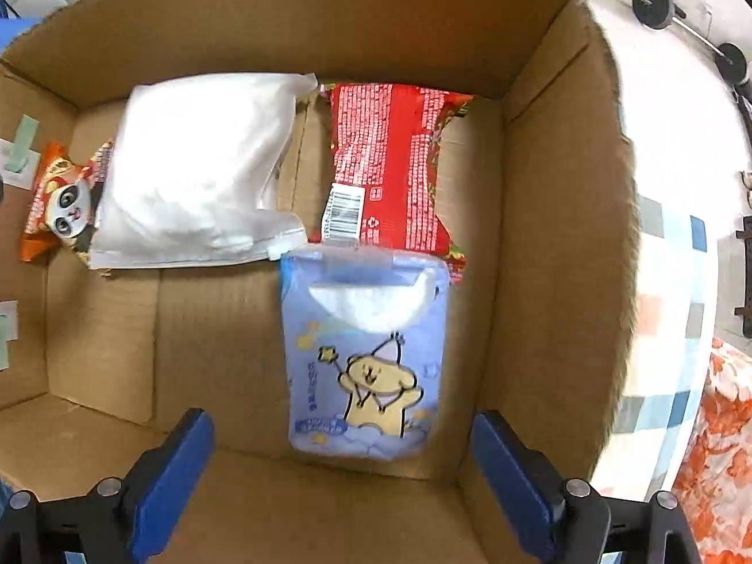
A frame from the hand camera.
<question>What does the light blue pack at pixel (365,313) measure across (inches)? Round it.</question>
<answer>3 inches.</answer>
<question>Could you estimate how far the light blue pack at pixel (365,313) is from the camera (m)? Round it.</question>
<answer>0.14 meters.</answer>
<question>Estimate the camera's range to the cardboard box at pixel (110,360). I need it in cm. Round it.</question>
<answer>20 centimeters.</answer>
